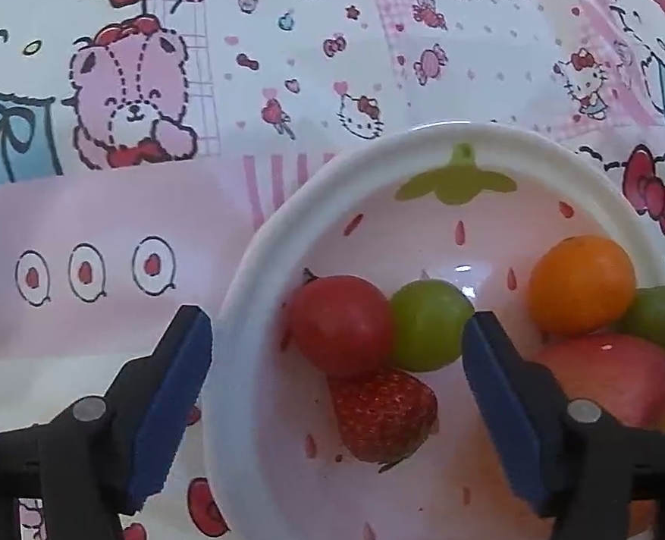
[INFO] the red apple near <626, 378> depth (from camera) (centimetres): 12
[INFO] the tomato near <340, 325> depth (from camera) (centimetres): 14
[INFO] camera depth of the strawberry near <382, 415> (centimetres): 14
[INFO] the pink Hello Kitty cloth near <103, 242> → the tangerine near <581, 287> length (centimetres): 16
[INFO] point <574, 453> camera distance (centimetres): 7
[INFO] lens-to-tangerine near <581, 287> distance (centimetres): 15
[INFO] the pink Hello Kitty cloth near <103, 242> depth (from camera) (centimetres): 14
